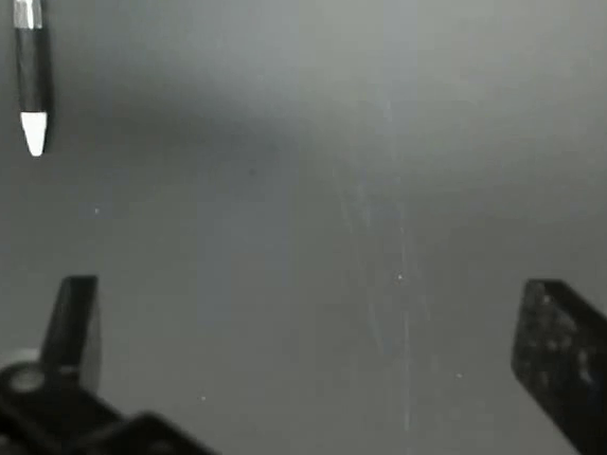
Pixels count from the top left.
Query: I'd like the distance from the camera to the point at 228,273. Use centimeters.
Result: 37.3 centimeters
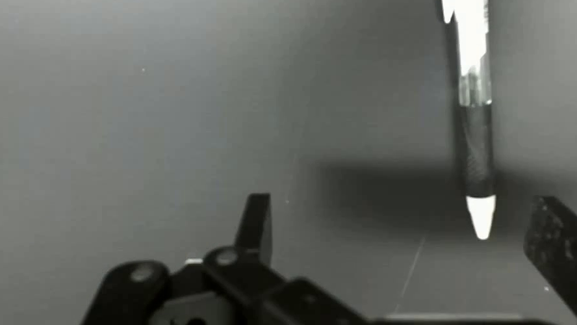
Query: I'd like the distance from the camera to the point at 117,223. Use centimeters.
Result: 22.5 centimeters
